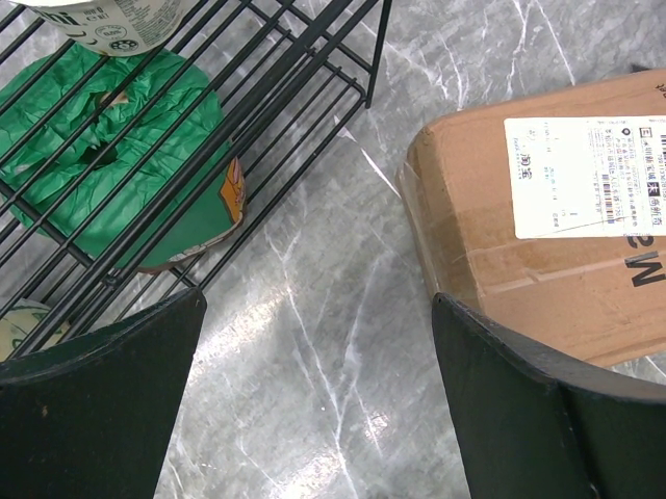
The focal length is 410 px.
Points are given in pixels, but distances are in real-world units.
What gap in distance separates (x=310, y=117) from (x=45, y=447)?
31.8 centimetres

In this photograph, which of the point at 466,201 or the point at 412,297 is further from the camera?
the point at 412,297

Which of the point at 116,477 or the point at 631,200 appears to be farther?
the point at 631,200

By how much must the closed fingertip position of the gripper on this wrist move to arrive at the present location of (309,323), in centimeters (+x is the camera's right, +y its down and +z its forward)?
(-1.2, 4.0, 18.0)

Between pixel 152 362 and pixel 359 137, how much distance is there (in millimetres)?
281

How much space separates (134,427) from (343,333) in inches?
9.33

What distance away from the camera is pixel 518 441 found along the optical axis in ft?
0.261

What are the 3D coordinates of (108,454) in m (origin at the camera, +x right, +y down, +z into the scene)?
(-0.049, 0.045, 0.089)

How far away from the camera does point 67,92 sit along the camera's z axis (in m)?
0.204

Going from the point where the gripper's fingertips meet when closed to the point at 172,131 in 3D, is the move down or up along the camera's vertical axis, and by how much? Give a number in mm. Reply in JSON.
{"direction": "up", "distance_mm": 78}

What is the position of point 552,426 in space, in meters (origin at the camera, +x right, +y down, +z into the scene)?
(0.037, 0.029, 0.067)

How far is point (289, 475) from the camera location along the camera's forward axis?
0.315 meters

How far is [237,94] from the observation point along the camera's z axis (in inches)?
13.76

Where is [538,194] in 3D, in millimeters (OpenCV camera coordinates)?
(123, -34, 241)

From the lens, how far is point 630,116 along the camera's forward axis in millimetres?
250

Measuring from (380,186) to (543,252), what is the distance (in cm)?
14.7

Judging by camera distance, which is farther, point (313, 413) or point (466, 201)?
point (313, 413)

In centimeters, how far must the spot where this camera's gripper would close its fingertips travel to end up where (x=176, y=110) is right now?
13.7

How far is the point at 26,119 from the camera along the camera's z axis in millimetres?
208

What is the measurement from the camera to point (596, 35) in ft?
1.201

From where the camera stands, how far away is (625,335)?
0.233 meters

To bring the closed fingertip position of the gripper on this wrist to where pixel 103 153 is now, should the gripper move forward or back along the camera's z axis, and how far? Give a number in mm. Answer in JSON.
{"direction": "forward", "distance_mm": 51}

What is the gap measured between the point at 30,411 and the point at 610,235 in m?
0.278

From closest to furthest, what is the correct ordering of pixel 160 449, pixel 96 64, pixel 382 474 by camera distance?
pixel 160 449, pixel 96 64, pixel 382 474

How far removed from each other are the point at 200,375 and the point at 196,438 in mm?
48

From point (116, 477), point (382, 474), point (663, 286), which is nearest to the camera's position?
point (116, 477)

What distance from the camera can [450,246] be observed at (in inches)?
9.84
